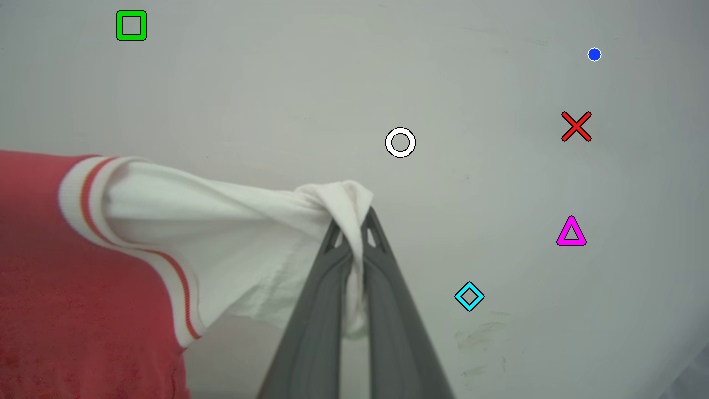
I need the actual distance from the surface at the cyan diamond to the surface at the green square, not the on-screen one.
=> around 57.9 centimeters
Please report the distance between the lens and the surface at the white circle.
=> around 34.4 centimeters
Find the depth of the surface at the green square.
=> around 28.5 centimeters
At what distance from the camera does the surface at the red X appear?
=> around 35.2 centimeters
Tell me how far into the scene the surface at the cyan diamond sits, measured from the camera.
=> around 43.5 centimeters
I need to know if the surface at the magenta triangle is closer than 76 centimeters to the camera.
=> yep
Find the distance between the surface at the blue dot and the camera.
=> around 33.0 centimeters
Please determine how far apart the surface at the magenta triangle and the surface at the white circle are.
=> around 31.5 centimeters
